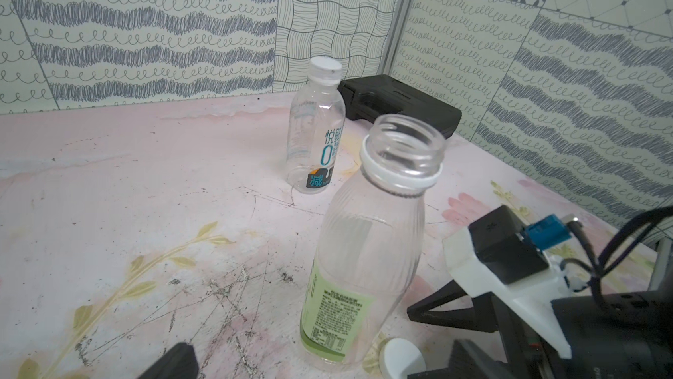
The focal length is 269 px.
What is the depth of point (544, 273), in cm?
17.2
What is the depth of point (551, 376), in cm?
16.8
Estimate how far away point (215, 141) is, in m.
0.457
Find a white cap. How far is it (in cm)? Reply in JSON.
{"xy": [325, 67], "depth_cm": 30.8}
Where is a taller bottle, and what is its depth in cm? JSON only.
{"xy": [363, 261], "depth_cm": 14.6}
